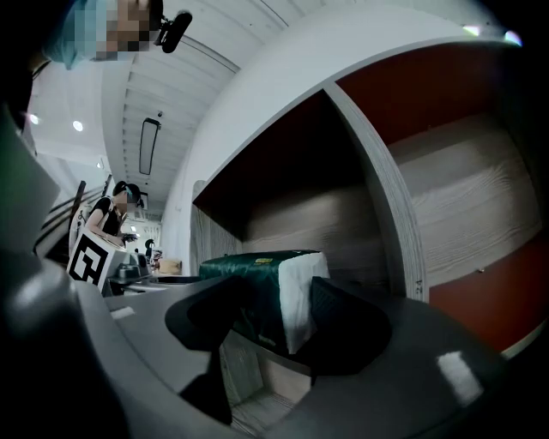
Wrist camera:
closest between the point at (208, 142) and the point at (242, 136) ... the point at (242, 136)
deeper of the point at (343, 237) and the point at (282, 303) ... the point at (343, 237)
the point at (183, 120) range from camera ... 1.288 meters
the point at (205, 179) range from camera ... 0.623 meters
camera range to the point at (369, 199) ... 0.161 meters
